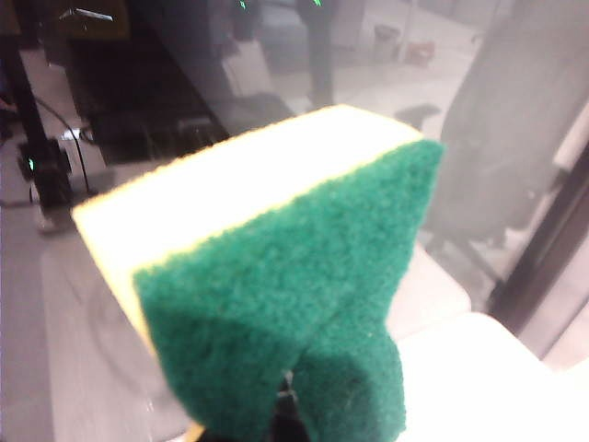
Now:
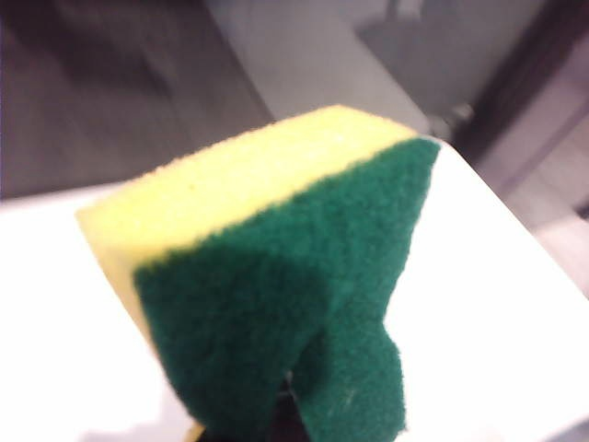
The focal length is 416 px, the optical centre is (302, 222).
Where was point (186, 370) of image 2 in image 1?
on the gripper
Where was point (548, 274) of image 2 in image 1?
out of view
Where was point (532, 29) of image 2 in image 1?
[549, 216]
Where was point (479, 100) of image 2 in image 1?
[515, 273]
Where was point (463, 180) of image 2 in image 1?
[516, 364]
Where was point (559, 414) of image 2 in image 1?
out of view
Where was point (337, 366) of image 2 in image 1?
moved
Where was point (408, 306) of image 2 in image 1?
out of view
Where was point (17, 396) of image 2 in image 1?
out of view
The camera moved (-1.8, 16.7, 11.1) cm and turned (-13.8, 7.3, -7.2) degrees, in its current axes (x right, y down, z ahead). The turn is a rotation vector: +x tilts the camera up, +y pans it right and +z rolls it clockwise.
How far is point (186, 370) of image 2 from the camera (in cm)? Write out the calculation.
In image 1: it moves with the camera, so can't triangulate
Estimated depth: about 7.2 cm
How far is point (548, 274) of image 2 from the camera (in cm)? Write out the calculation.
In image 1: out of view, so can't triangulate
Estimated depth: about 60.2 cm
